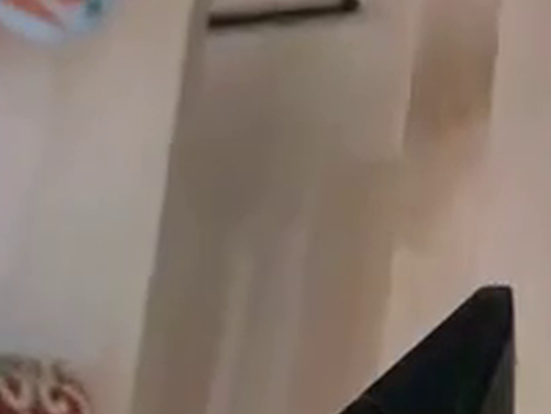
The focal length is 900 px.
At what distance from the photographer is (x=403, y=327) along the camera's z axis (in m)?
0.455

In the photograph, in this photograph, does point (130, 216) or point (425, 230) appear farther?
point (425, 230)

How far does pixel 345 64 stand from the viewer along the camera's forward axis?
512 millimetres

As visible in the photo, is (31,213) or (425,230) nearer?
(31,213)

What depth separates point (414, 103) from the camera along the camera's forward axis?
48.3 centimetres

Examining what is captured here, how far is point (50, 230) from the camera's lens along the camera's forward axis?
1.265 feet

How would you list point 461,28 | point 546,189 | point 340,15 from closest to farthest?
1. point 546,189
2. point 461,28
3. point 340,15

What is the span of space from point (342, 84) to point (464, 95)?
74 mm

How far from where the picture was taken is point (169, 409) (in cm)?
51.1

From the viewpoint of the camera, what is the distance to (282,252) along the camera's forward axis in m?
0.501

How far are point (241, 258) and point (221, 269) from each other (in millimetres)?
13

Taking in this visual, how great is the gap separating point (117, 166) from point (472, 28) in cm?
20.9

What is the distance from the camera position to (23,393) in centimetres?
32.7

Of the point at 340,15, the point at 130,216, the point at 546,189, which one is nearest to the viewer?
the point at 130,216

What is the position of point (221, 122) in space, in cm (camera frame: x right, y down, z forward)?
(-2.8, -5.0, 54.4)

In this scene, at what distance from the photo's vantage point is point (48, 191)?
392mm

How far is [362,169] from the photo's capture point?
19.28 inches

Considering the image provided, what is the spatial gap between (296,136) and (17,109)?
6.16 inches

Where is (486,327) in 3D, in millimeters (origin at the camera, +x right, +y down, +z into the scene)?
(21, 12, 90)

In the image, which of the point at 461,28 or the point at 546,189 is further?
the point at 461,28

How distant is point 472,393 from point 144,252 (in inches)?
11.52

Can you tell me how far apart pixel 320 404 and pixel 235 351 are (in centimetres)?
5.9

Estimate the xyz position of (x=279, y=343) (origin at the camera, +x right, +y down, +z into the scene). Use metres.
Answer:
(0.004, 0.071, 0.488)
